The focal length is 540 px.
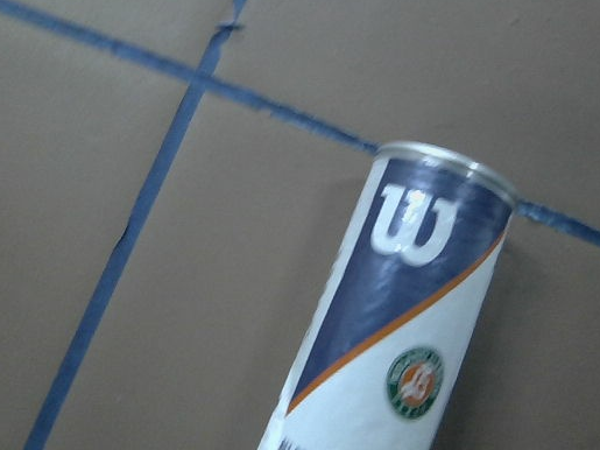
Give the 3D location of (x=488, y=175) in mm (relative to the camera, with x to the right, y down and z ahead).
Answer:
(84, -22, 238)

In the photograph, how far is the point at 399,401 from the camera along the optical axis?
230mm

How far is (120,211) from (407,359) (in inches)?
7.24

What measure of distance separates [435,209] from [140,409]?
0.193 metres

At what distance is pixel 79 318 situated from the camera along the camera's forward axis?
0.310m

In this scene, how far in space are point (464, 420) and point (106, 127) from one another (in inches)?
10.34

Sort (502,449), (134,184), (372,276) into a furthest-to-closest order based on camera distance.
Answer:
(134,184) → (502,449) → (372,276)

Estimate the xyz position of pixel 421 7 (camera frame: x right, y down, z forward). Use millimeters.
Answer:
(75, -134, 328)

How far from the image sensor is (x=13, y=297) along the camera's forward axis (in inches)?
12.31

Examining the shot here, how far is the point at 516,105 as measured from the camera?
12.47 inches

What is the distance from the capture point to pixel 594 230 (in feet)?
1.000

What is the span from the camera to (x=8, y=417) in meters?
0.304

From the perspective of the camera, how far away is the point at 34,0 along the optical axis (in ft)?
1.104

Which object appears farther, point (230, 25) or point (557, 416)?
point (230, 25)

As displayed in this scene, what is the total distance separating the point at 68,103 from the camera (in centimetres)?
32.7

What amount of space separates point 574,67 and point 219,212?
0.757 ft

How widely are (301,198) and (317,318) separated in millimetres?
83

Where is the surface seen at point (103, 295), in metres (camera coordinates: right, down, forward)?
(-0.110, 0.039, 0.311)

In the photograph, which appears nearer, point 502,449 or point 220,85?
point 502,449

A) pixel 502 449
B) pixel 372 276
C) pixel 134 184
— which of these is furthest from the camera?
pixel 134 184

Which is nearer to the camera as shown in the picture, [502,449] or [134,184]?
[502,449]

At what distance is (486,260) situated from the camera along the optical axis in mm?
240

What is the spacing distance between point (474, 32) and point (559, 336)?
0.611 ft
